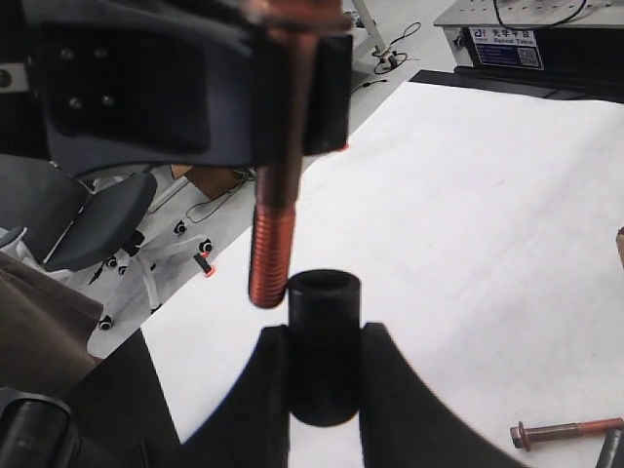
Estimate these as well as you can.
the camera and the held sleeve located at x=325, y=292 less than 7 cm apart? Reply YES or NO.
NO
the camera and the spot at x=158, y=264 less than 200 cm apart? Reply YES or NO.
NO
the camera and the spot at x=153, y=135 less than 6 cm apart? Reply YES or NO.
NO
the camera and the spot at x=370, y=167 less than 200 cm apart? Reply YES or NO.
YES
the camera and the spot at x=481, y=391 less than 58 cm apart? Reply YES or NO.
YES
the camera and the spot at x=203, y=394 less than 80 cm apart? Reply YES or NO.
YES
